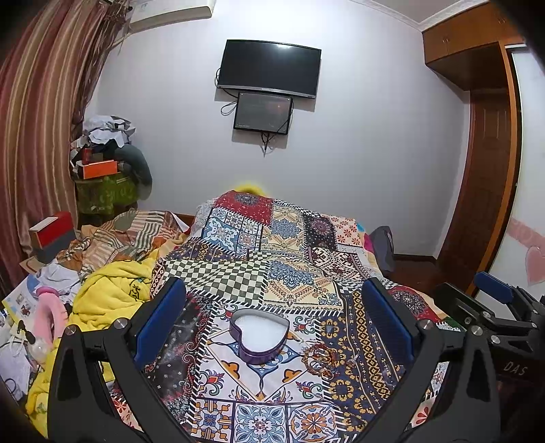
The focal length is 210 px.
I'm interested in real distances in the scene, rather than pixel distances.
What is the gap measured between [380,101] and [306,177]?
920 mm

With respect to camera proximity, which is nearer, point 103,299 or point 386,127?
point 103,299

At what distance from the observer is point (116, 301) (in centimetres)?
35.8

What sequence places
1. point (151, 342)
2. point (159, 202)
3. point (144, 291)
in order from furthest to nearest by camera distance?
point (159, 202)
point (144, 291)
point (151, 342)

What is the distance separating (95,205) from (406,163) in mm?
2556

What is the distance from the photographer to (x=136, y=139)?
141.0cm

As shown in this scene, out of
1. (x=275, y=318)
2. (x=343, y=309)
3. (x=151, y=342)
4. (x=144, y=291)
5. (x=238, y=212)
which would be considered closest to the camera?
(x=151, y=342)

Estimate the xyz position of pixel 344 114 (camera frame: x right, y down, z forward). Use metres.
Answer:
(0.547, -0.808, 1.398)

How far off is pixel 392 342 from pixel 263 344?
26.3cm

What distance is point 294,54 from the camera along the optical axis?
1.169m

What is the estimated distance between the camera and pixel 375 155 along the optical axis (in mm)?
1510

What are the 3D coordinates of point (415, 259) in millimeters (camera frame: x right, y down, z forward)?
(1535, 428, 1864)

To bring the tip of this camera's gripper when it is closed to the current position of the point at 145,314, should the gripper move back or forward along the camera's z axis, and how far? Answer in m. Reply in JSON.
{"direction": "back", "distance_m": 0.058}

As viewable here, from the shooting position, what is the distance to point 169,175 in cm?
154.2

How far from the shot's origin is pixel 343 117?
1.407m

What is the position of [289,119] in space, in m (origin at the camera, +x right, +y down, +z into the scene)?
(0.113, -0.706, 1.362)

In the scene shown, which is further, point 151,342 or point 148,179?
point 148,179

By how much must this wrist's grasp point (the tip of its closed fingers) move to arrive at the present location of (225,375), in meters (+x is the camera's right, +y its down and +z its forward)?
(-0.069, 0.191, 0.104)

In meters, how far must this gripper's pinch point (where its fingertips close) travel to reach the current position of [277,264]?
0.393

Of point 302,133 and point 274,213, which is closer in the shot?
point 274,213

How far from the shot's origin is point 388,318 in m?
0.078

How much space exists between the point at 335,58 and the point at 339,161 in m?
0.866

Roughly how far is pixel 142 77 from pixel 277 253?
71.64 inches

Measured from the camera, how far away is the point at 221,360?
0.260 m

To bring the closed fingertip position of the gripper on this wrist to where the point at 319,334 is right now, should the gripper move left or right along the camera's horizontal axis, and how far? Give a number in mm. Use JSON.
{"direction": "right", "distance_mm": 87}

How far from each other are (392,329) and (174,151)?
5.702 ft

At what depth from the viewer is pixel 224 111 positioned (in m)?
1.389
